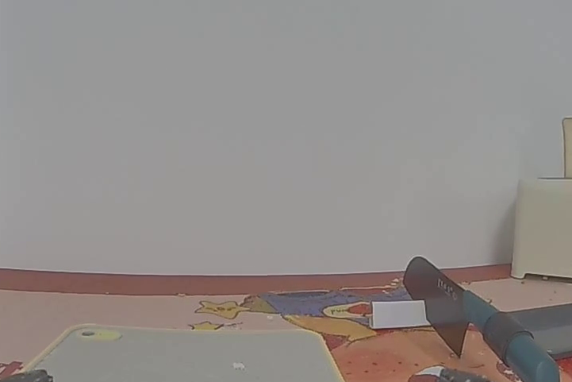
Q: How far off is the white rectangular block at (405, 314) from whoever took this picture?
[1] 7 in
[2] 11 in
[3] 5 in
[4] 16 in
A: 4
